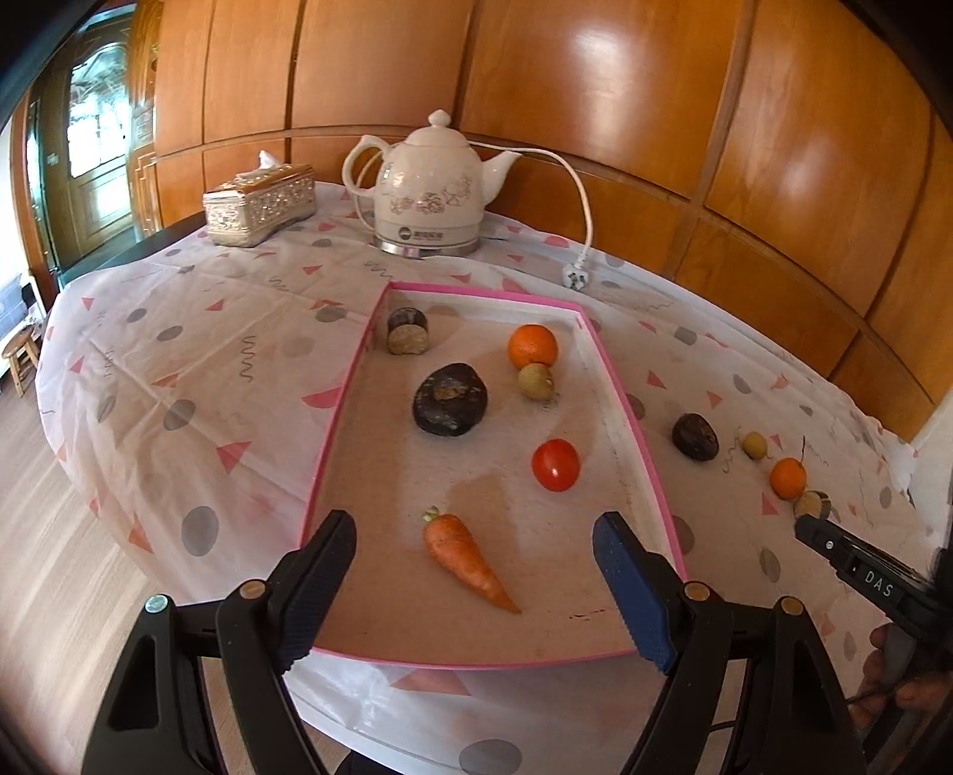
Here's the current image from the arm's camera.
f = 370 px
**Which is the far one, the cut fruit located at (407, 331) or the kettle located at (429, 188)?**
the kettle

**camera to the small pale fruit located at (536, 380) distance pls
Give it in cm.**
about 25.5cm

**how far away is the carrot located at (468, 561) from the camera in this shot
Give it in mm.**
about 162mm

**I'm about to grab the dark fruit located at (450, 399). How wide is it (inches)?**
about 1.9in

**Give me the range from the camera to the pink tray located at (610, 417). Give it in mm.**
about 259mm

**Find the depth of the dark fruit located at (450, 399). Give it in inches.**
about 8.7in

